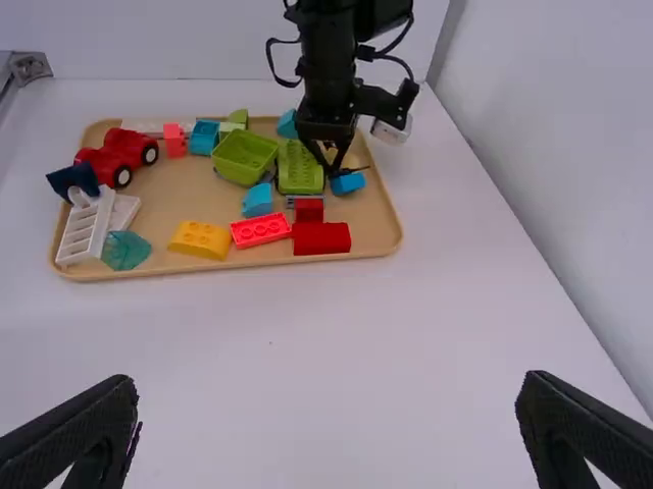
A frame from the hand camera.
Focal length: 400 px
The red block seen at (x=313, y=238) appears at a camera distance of 441 mm.
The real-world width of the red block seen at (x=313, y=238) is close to 36 mm.
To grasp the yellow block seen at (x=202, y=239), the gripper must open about 36 mm.
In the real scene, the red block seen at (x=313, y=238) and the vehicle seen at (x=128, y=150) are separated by 255 mm, point to point.
